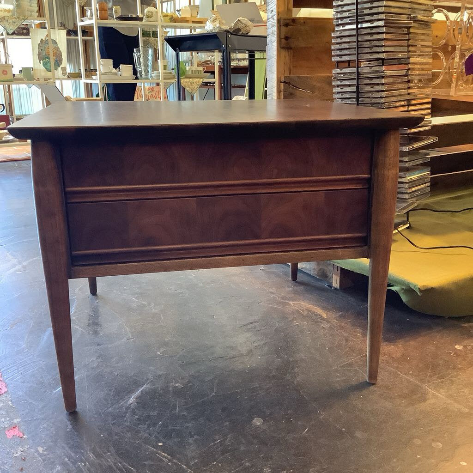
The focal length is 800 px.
### Compute the depth of the wooden side table in camera coordinates. I need it in cm. Format: JSON
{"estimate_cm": 147}

### How far into the scene is the clear glass pitcher, counting from the camera in cm? Format: JSON
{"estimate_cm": 475}

### Can u tell how long the clear glass pitcher is
I need it in cm. Format: JSON
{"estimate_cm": 19}

